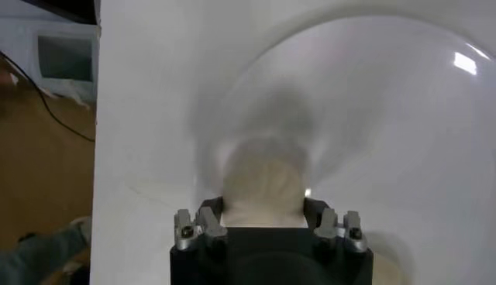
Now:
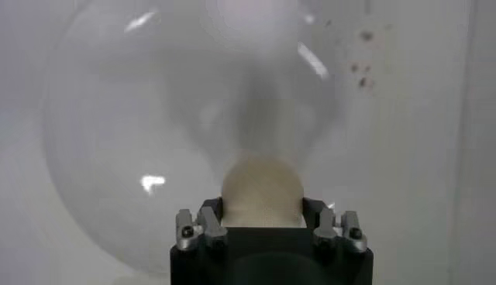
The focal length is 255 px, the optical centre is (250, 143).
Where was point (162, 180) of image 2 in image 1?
hidden
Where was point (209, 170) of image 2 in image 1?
hidden
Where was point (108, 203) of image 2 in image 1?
hidden
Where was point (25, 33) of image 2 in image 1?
[183, 95]
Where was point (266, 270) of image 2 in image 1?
on the gripper
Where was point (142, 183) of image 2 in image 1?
hidden
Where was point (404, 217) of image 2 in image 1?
out of view
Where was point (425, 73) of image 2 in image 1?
out of view
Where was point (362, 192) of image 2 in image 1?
out of view
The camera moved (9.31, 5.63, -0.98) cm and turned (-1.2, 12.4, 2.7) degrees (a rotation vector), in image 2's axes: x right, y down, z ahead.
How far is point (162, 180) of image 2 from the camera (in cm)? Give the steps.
Match in image 1: hidden, so can't triangulate
Estimated depth ≈ 27.1 cm
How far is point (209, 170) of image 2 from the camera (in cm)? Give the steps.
Match in image 1: hidden, so can't triangulate
Estimated depth ≈ 28.0 cm
